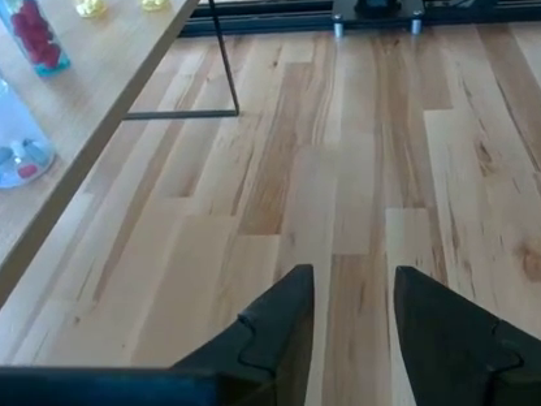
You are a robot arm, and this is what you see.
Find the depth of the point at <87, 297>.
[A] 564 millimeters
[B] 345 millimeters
[B]
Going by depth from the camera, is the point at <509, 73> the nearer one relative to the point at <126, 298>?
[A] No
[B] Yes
[A]
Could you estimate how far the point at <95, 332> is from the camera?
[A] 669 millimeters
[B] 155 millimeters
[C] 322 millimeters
[C]
